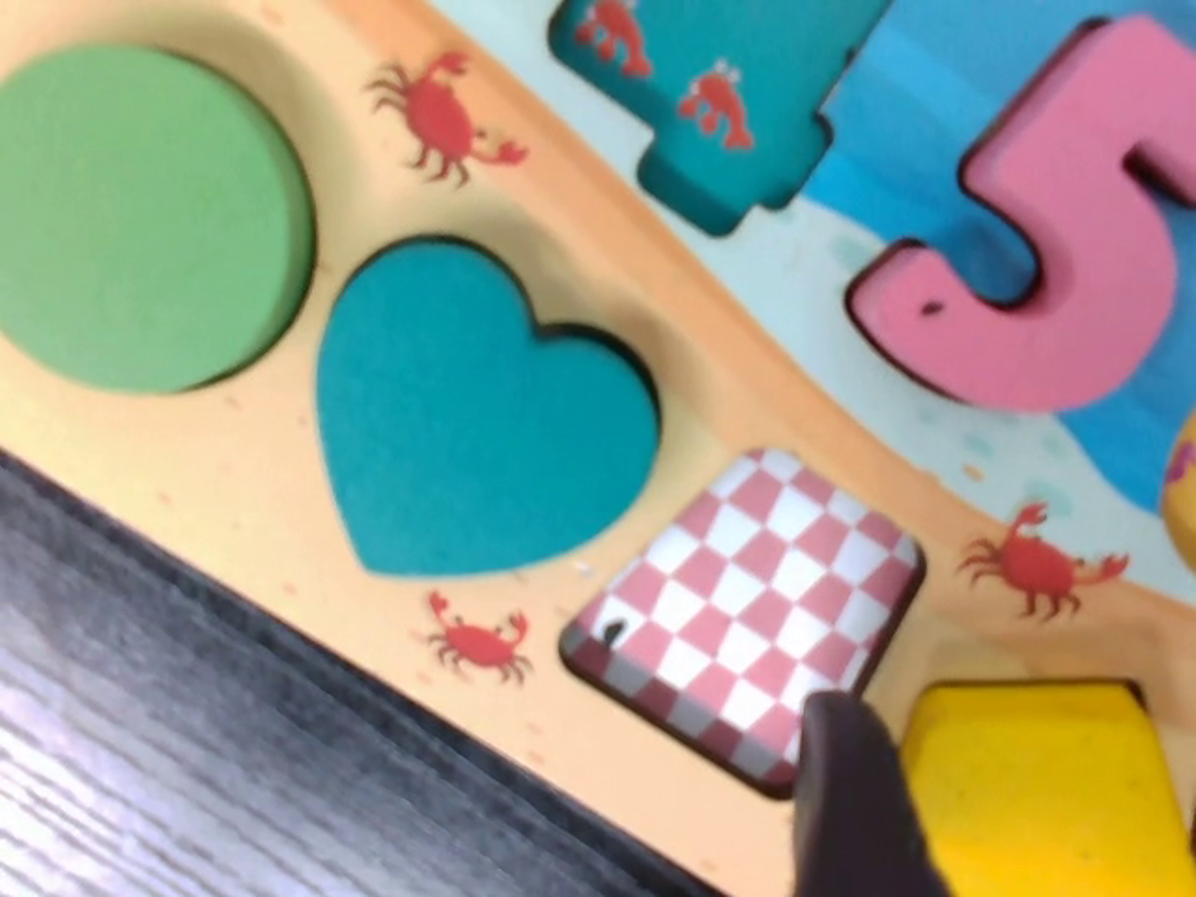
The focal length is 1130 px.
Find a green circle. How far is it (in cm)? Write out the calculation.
Location: (141, 213)
Endpoints: (156, 49), (156, 393)
Span in the image = 393 - 49 = 344 px
Real span ≈ 3.4 cm
Depth = focal length · real span / span in the image = 1130 · 3.4 / 344 = 11.2 cm
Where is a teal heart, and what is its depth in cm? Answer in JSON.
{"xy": [469, 440], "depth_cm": 11.7}
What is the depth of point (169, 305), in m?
0.116
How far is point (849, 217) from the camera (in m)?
0.114
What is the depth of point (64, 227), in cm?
11.4
